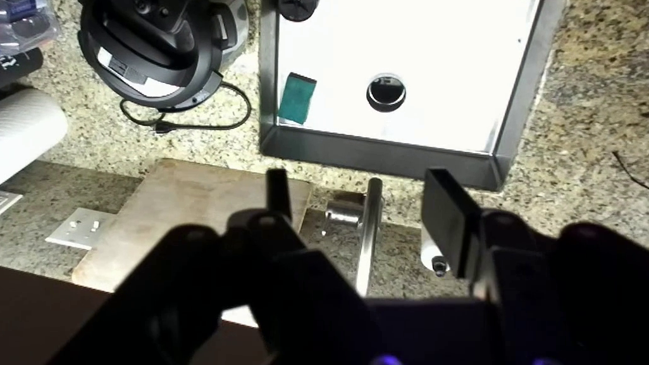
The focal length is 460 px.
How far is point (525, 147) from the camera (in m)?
0.910
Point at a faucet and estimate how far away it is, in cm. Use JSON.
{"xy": [370, 229], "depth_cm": 72.3}
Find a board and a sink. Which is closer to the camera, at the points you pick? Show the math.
Board: pixel (202, 191), depth ≈ 103.9 cm
Sink: pixel (525, 84), depth ≈ 93.2 cm
Compare the depths: 93.2 < 103.9
Answer: sink
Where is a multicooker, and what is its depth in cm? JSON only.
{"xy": [159, 33], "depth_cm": 68.9}
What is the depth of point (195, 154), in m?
1.106
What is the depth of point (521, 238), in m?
0.117
